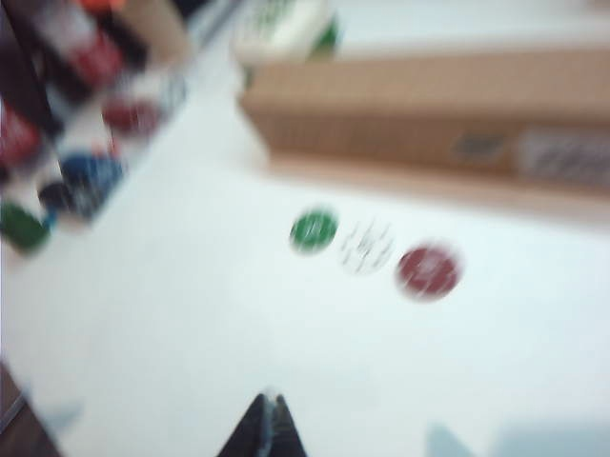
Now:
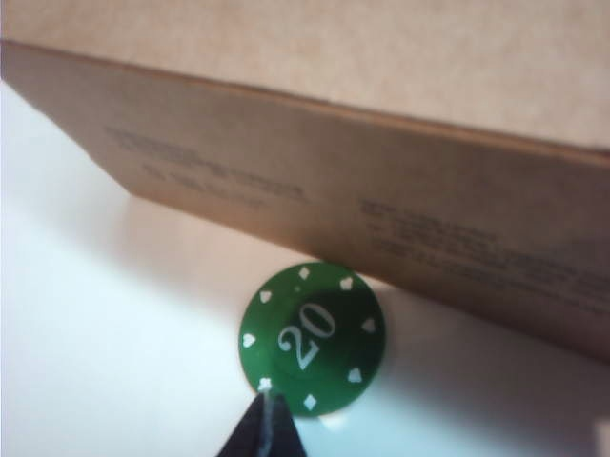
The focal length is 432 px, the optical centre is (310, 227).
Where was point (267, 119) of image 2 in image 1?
[319, 113]
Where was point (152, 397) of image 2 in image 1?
[286, 211]
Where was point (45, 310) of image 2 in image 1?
[245, 197]
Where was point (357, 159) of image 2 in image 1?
[337, 119]
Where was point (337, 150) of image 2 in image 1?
[333, 118]
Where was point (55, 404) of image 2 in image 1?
[254, 219]
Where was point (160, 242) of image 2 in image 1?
[285, 171]
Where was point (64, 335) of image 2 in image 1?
[254, 202]
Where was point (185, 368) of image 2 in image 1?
[296, 202]
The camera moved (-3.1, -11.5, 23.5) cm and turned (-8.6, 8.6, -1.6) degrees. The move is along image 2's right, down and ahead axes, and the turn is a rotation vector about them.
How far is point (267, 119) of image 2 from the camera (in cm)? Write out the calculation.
In image 1: (319, 113)
Lens distortion: small
With the camera's turn undone = (319, 113) rotated by (8.6, -8.6, 1.6) degrees = (257, 38)
Disparity in y = 38 − 119 = -81 px
Pixels from centre = 38 − 227 = -189 px
Depth = (focal length × move down − pixels from centre × move ahead) ÷ disparity = (432 × (-11.5) − (-189) × 23.5) ÷ (-81) = (-4968 − (-4441.5)) ÷ (-81) = -526.5 ÷ (-81) = 6.5 cm
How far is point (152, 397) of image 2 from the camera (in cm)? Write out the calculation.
In image 1: (286, 211)
Lens distortion: small
With the camera's turn undone = (286, 211) rotated by (8.6, -8.6, 1.6) degrees = (220, 142)
Disparity in y = 142 − 397 = -255 px
Pixels from centre = 142 − 227 = -85 px
Depth = (focal length × move down − pixels from centre × move ahead) ÷ disparity = (432 × (-11.5) − (-85) × 23.5) ÷ (-255) = (-4968 − (-1997.5)) ÷ (-255) = -2970.5 ÷ (-255) = 11.6 cm
